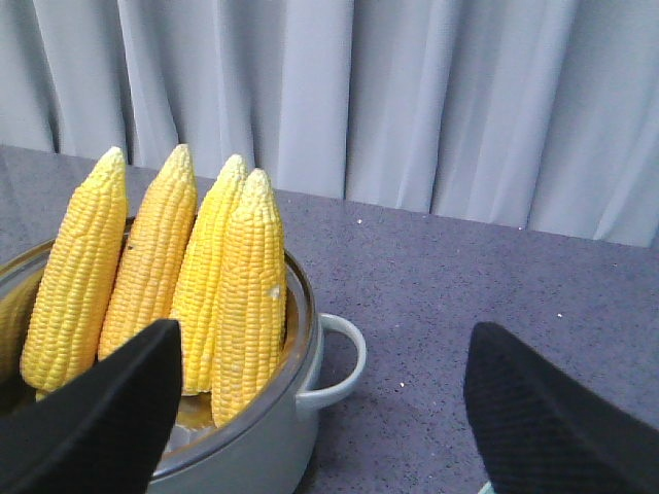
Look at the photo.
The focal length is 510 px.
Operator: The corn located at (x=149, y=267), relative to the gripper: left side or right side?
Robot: left
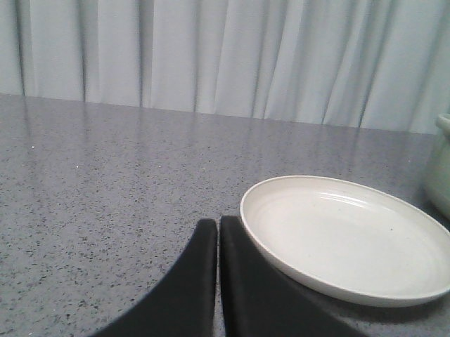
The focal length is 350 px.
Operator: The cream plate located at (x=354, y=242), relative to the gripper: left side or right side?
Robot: right
